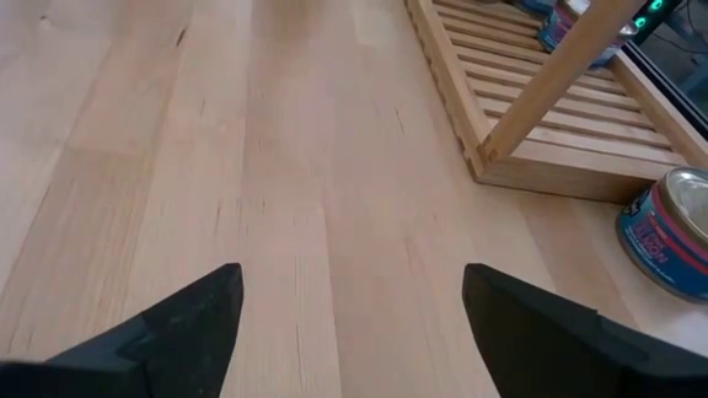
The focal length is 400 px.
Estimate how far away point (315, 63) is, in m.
0.315
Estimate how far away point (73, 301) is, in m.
0.164
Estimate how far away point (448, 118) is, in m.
0.313
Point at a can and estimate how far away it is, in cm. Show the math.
Location: (663, 221)
Edge pixels: (661, 178), (661, 285)
Apparent size = 285 - 178 = 107 px
Real size ≈ 6.9 cm
Distance from the camera = focal length · real size / apparent size = 400 · 6.9 / 107 = 25.8 cm
